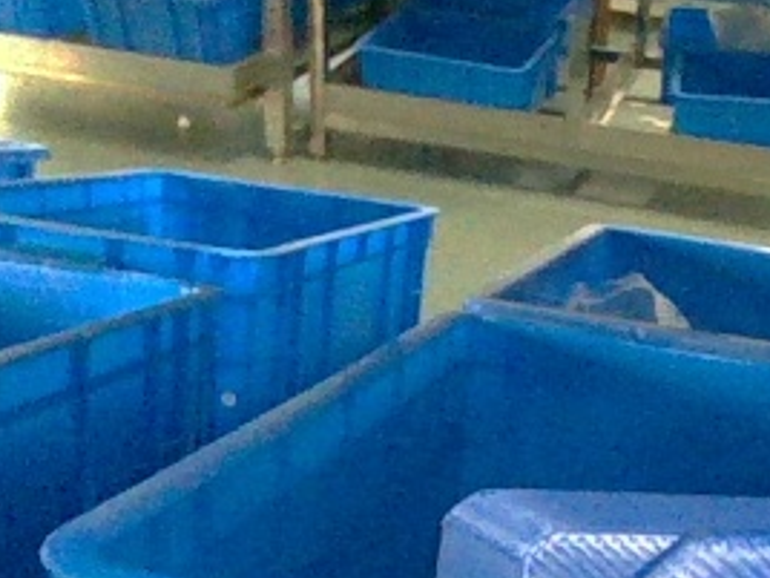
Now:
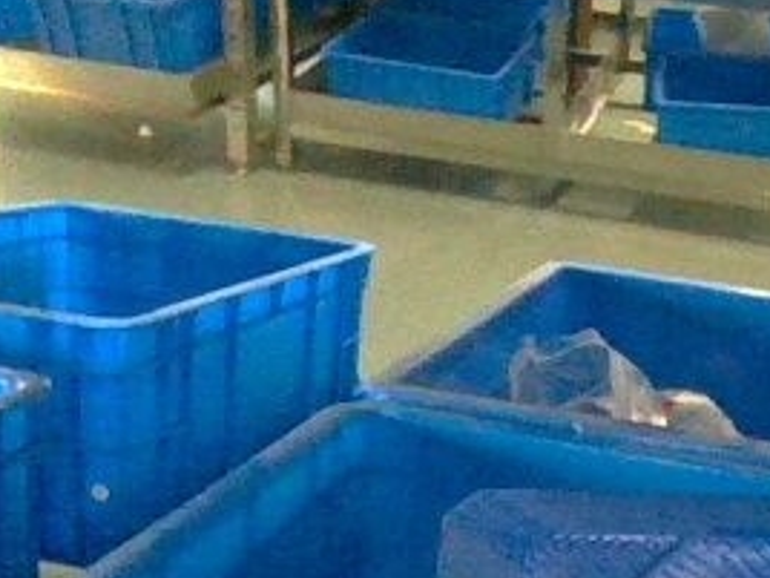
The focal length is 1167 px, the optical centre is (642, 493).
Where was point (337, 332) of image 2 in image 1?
[406, 283]
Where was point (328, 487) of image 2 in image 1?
[443, 372]
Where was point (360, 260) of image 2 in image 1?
[425, 220]
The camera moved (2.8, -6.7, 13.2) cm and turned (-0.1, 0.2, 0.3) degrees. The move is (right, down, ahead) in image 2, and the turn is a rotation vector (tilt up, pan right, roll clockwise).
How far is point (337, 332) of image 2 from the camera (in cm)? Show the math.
Same point in image 1: (406, 283)
Lens distortion: small
Corrected for the turn = (406, 283) rotated by (0.1, -0.2, -0.3) degrees = (401, 282)
Shift in x = 401 - 337 = 64 px
Pixels from centre = 401 - 642 = -241 px
Depth = (focal length · move right - pixels from centre · move ahead) / shift = (1167 · 2.8 - (-241) · 13.2) / 64 = (3267.6 - (-3181.2)) / 64 = 6448.8 / 64 = 100.8 cm
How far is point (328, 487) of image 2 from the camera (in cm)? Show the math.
Same point in image 1: (443, 372)
Lens distortion: small
Corrected for the turn = (443, 372) rotated by (0.1, -0.2, -0.3) degrees = (438, 371)
Shift in y = 371 - 487 = -116 px
Pixels from centre = 371 - 493 = -122 px
Depth = (focal length · move down - pixels from centre · move ahead) / shift = (1167 · (-6.7) - (-122) · 13.2) / (-116) = (-7818.9 - (-1610.4)) / (-116) = -6208.5 / (-116) = 53.5 cm
